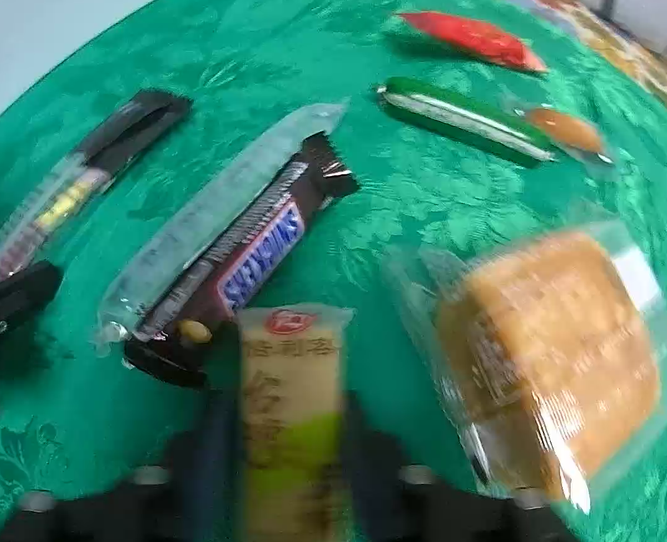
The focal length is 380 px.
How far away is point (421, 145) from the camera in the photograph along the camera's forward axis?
0.173 m

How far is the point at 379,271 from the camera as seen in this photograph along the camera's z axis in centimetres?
13.8

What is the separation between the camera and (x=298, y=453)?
0.291ft

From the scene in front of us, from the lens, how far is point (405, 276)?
138mm

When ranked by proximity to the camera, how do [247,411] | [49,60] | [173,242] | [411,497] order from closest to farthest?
[411,497], [247,411], [173,242], [49,60]

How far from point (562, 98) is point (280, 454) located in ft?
0.922

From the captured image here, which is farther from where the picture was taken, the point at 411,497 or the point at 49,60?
the point at 49,60

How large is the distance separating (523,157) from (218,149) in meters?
0.148

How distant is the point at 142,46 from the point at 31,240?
0.586ft

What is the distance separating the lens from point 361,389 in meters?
0.117

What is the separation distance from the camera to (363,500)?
72mm

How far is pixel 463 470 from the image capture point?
0.107m

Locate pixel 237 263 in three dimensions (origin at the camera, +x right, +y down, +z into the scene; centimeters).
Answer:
(-2.7, -0.2, 10.8)

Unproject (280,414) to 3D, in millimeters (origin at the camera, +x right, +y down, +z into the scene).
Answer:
(-13, 36, 92)

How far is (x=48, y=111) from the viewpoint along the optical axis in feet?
0.593

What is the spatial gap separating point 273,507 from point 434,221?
119mm

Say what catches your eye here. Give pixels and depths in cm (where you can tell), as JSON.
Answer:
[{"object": "clear stick pack", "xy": [214, 217]}, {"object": "small orange snack", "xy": [565, 130], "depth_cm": 18.7}, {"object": "green sausage", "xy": [463, 121], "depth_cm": 16.9}, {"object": "wrapped cake", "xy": [556, 353]}, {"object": "red packet", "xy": [469, 40], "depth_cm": 20.0}, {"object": "yellow-green biscuit pack", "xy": [292, 428], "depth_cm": 9.1}]
